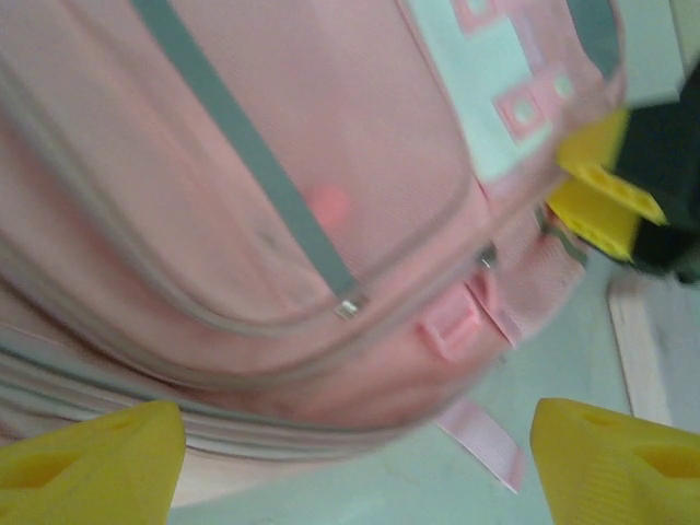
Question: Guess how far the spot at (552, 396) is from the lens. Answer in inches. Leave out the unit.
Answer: 12.5

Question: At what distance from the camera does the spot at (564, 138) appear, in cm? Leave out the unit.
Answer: 23.6

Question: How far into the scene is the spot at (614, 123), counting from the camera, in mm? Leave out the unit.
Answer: 211

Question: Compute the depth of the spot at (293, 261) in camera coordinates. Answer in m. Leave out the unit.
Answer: 0.160

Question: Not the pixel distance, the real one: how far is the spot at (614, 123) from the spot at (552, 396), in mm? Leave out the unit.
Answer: 202

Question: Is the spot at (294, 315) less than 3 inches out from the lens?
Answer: no

